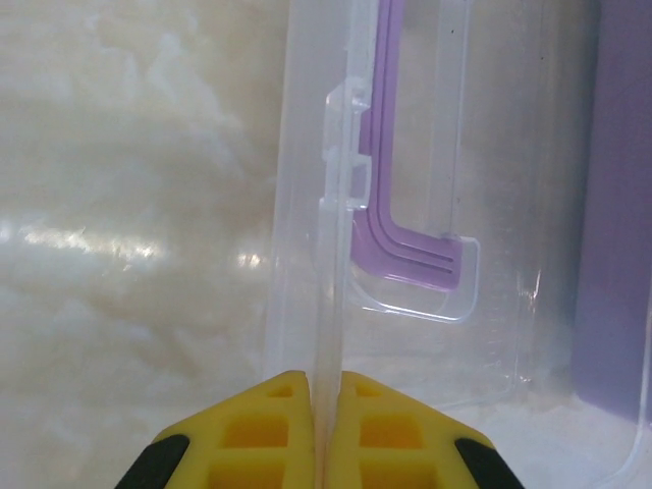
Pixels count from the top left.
Checking the purple handle at pixel (408, 260) against the point at (69, 374), the one with less depth is the point at (69, 374).
The point at (28, 95) and the purple handle at pixel (408, 260) are 163 mm apart.
When the point at (215, 240) and the point at (480, 89) are compared by camera distance, the farther is the point at (480, 89).
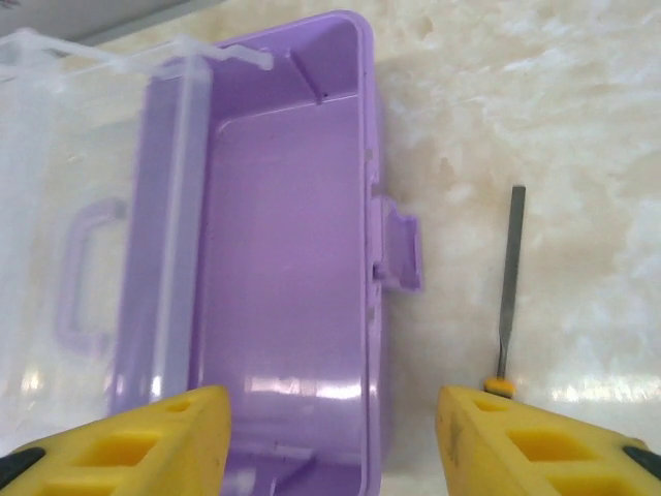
Checking the grey-shafted screwdriver at pixel (507, 280) against the small lilac-purple plastic case at pixel (280, 311), the one with less depth is the grey-shafted screwdriver.
The small lilac-purple plastic case at pixel (280, 311) and the point at (157, 153) are 130 mm apart.
When the point at (303, 273) and the point at (463, 374) are compared by camera distance, the farther is the point at (303, 273).
